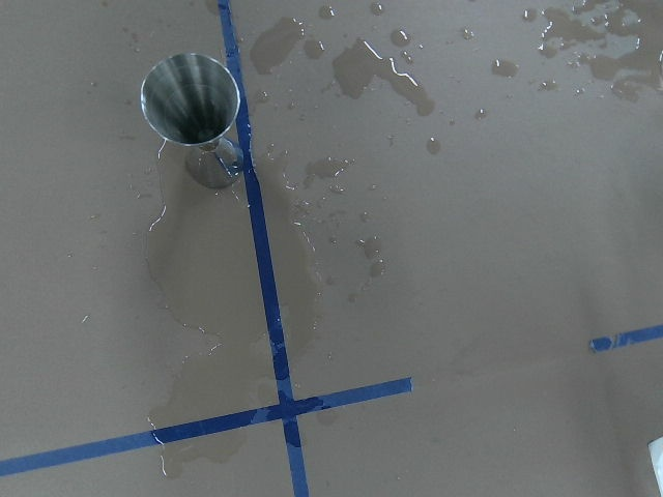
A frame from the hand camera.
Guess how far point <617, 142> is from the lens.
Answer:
~39.7 cm
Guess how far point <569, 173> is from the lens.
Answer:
~38.9 cm
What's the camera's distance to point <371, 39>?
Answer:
~37.8 cm
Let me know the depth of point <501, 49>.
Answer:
~39.1 cm
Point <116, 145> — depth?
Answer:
~34.7 cm
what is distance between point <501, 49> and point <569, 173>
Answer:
~11.5 cm
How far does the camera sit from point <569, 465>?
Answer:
~36.8 cm
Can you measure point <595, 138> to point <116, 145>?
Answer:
~37.5 cm
